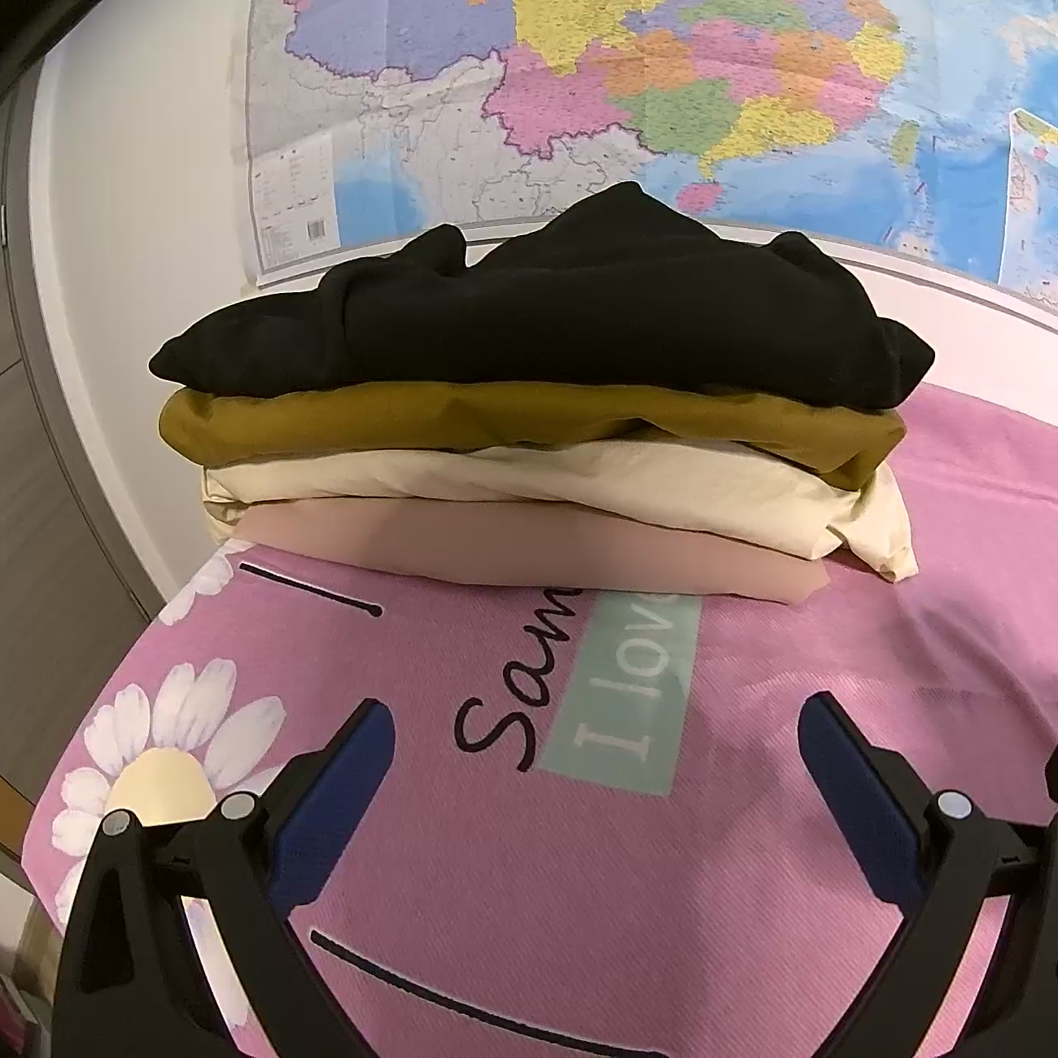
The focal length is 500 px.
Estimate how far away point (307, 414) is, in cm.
22.0
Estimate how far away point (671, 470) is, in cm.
20.9
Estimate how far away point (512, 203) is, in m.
0.350
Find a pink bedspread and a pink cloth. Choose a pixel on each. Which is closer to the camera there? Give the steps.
Pink bedspread: at (671, 894), depth ≈ 13.1 cm
Pink cloth: at (512, 545), depth ≈ 22.8 cm
Depths: 13.1 < 22.8
Closer to the camera: pink bedspread
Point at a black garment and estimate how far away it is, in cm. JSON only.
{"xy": [625, 288], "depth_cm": 17.2}
